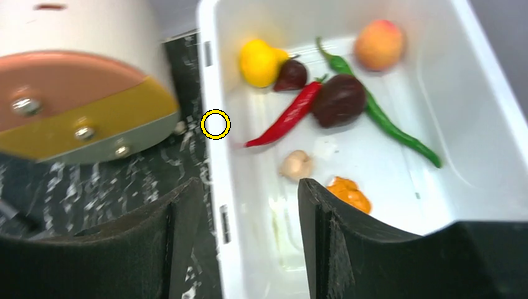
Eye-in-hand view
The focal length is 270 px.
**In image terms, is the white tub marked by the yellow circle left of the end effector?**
yes

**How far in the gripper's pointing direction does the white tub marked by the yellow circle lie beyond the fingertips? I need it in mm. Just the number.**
139

